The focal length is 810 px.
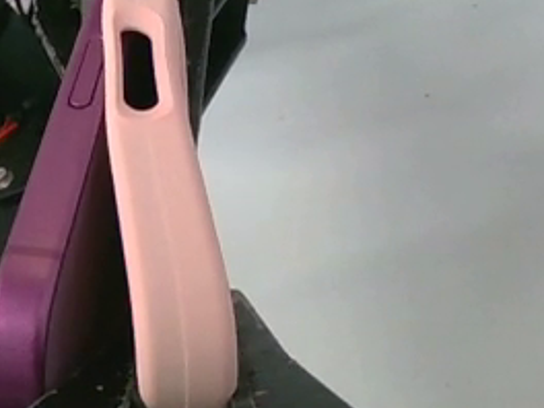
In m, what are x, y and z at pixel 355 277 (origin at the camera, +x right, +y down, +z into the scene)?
(0.038, 0.034, 0.381)

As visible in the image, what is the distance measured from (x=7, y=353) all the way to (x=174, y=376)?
0.98 inches

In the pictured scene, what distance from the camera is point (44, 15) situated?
22.1 cm

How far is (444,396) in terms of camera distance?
0.331 meters

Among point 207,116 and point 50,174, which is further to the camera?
point 207,116

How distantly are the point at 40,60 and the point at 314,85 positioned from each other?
0.633 feet

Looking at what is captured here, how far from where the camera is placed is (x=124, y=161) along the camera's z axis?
111 millimetres

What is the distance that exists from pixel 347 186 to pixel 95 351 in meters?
0.315

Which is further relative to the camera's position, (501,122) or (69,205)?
(501,122)

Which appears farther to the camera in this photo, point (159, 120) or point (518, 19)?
point (518, 19)

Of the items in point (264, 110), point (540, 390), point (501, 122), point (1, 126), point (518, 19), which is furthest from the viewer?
point (1, 126)

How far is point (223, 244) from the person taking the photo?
0.424 m

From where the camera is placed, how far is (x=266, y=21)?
52.2 centimetres

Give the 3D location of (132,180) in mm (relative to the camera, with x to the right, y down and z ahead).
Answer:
(-19, -3, 109)

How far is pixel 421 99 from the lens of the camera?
1.421 ft

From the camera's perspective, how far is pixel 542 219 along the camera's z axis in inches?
14.32

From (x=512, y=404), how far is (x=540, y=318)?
39mm

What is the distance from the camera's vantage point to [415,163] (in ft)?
1.341

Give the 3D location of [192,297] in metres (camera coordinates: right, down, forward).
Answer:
(-0.010, 0.011, 0.098)

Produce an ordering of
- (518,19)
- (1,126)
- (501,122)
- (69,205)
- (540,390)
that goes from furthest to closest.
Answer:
(1,126) → (518,19) → (501,122) → (540,390) → (69,205)

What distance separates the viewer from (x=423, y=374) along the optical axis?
1.116ft

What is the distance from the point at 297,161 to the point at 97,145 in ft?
1.038

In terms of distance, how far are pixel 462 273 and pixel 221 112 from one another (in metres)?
0.189
